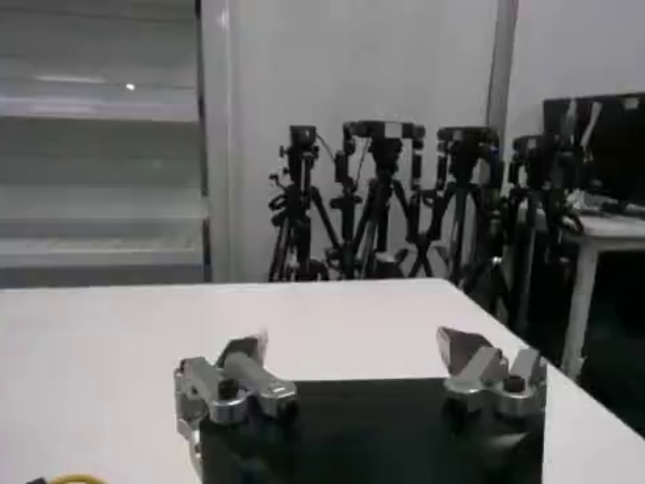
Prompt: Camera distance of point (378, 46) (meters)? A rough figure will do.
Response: 1.69

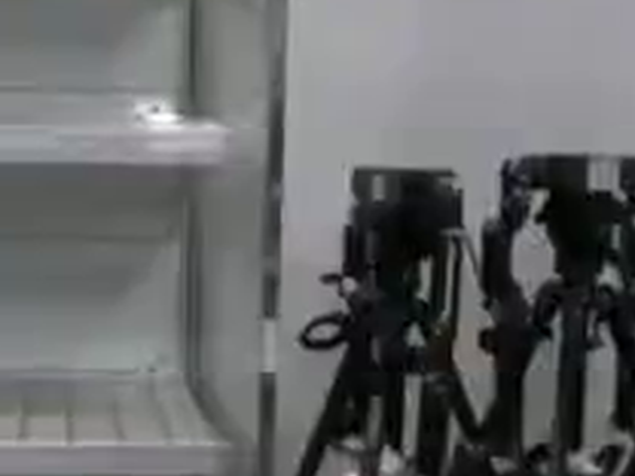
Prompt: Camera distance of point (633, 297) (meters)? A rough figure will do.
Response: 1.60

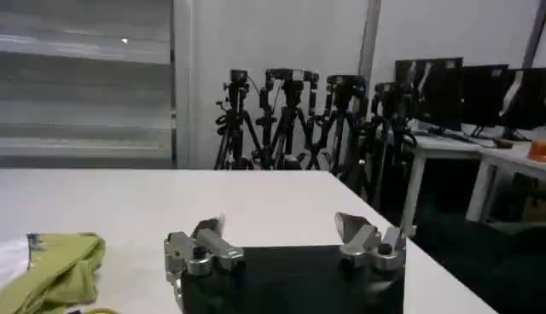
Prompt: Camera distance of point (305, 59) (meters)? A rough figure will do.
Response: 1.76

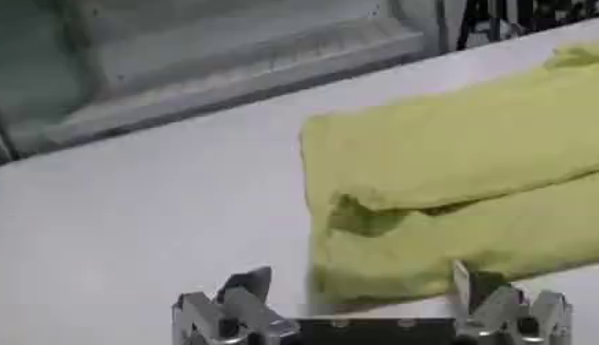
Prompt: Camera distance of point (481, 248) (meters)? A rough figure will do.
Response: 0.24

